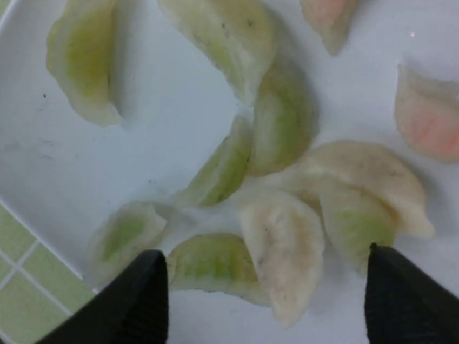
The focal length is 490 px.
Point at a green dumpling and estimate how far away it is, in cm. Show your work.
Position in the image: (211, 263)
Endpoints: (216, 291), (225, 232)
Size in the image = sqrt((225 - 216)**2 + (291 - 232)**2) = 60 px
Real size ~ 2.7 cm
Distance from the camera = focal length * real size / size in the image = 490 * 2.7 / 60 = 22.1 cm
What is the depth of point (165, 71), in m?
0.217
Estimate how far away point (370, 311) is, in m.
0.113
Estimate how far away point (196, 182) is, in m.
0.225
